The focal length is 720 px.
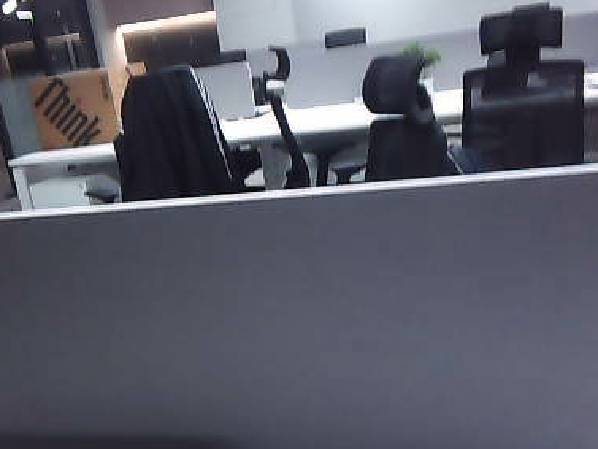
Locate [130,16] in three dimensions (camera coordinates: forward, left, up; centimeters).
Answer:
(550.6, 126.9, 156.1)

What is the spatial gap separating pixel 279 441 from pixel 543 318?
1.011ft

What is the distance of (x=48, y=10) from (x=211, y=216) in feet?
17.271

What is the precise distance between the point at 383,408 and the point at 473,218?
0.221 meters

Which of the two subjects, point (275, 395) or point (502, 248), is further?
point (275, 395)

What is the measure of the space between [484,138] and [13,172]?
272.8 cm

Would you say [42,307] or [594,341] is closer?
[594,341]

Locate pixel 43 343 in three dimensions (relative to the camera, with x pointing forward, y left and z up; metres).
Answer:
(0.815, 0.296, -0.137)

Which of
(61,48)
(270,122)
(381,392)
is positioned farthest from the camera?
(61,48)

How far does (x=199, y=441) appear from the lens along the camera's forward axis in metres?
0.807

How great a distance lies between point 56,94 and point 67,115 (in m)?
0.141

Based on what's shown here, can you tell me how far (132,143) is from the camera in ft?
10.349

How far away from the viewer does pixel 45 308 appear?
79.9cm

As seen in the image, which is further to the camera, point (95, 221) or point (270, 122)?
point (270, 122)

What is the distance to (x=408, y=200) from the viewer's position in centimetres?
66.6

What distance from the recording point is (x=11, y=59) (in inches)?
199.06

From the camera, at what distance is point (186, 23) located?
17.630 ft

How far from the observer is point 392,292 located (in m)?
0.696

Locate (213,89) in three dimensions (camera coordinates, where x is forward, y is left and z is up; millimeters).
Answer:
(4451, 525, 822)

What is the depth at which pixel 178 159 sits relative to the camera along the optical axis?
3238 mm

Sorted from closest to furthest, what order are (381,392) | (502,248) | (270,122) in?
(502,248), (381,392), (270,122)

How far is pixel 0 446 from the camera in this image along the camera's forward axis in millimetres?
883

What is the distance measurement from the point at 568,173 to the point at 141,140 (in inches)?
106.58
